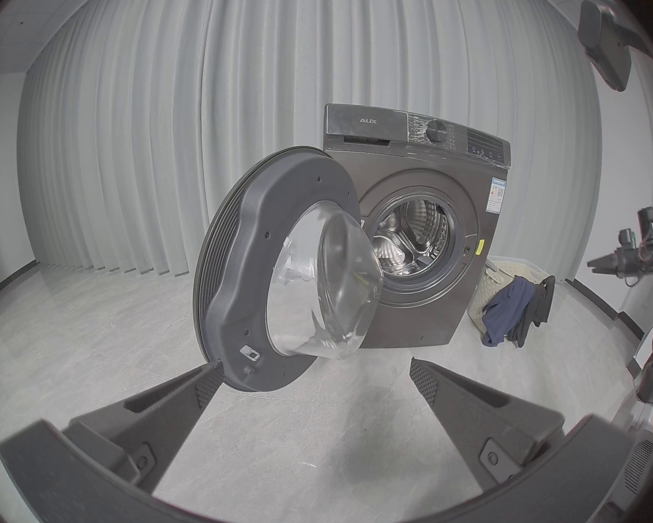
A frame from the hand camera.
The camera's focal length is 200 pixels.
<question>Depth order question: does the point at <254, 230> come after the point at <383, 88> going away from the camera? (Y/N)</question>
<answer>N</answer>
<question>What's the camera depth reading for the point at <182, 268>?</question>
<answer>Roughly 117.2 cm from the viewpoint.</answer>
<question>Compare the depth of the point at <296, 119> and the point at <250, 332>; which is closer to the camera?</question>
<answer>The point at <250, 332> is nearer.</answer>
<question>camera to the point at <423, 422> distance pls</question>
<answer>It's roughly 50.0 cm from the lens.</answer>
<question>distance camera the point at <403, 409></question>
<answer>It's about 54.9 cm away.</answer>
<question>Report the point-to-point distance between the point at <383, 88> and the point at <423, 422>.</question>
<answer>About 142.4 cm.</answer>
